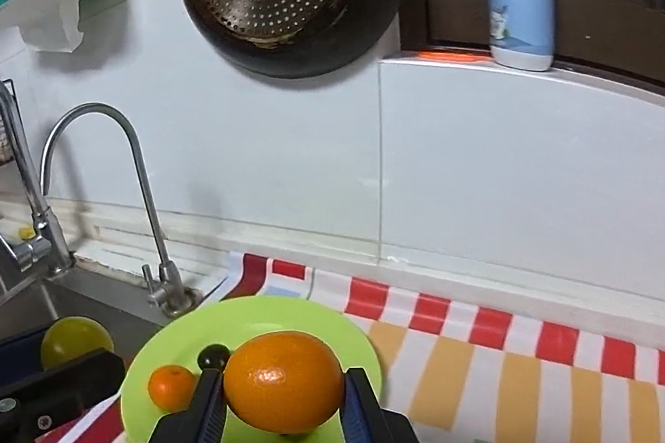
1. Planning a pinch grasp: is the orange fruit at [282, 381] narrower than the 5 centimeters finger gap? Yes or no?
yes
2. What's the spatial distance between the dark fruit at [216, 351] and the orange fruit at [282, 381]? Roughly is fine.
approx. 25 centimeters
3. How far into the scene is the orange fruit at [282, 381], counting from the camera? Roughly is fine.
approx. 11 centimeters
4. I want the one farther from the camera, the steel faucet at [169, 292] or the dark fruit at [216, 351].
the steel faucet
